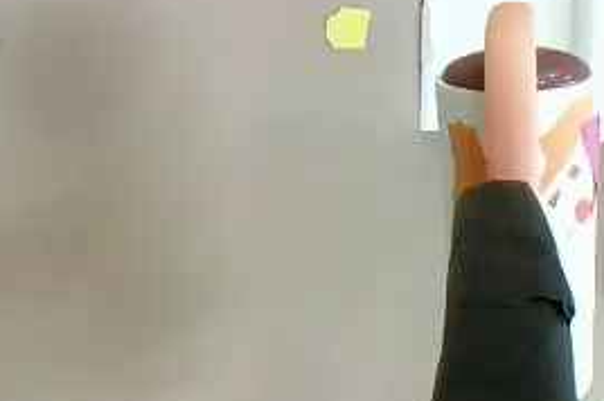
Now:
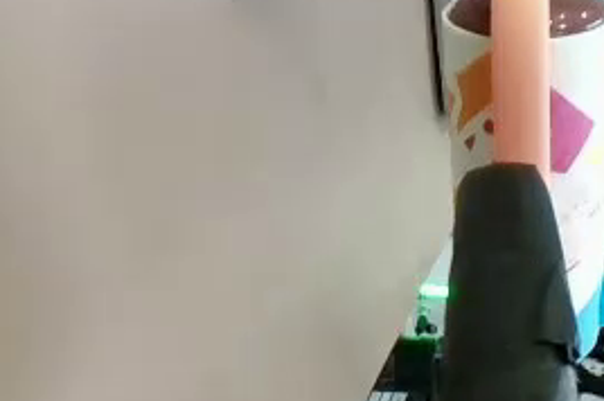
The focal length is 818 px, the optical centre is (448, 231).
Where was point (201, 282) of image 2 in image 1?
[340, 400]
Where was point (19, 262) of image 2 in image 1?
[167, 337]
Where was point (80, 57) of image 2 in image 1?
[264, 165]
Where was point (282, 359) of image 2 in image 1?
out of view
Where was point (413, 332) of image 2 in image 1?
out of view
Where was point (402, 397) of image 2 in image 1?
out of view
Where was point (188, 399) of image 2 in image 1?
out of view
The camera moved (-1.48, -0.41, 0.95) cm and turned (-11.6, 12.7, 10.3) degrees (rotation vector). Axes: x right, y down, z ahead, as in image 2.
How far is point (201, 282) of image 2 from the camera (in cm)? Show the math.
In image 1: (340, 400)
Lens distortion: too large to triangulate
Depth by eye: about 38.4 cm
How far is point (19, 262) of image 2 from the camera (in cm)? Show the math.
In image 1: (167, 337)
Lens distortion: too large to triangulate
Depth by eye: about 25.7 cm
